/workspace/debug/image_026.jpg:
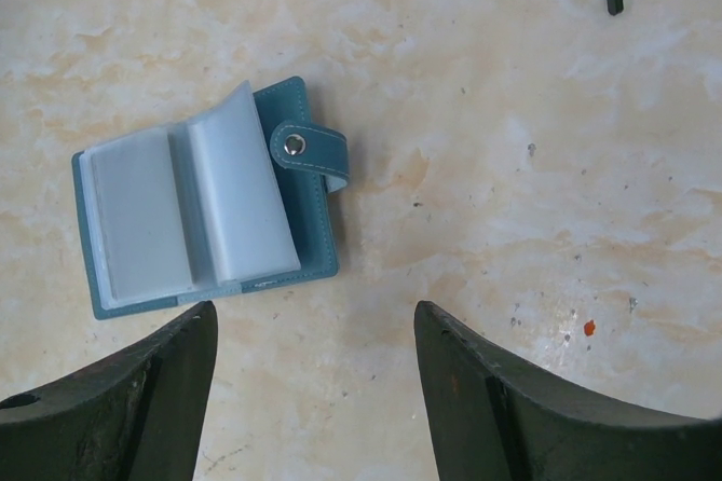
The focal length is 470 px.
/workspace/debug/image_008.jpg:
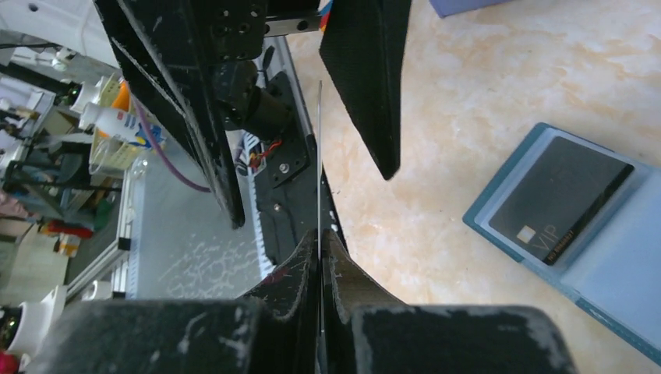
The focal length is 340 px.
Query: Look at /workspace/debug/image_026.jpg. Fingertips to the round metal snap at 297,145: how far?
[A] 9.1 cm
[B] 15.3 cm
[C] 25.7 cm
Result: A
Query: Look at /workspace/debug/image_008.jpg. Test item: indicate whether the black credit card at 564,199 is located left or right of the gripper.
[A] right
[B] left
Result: A
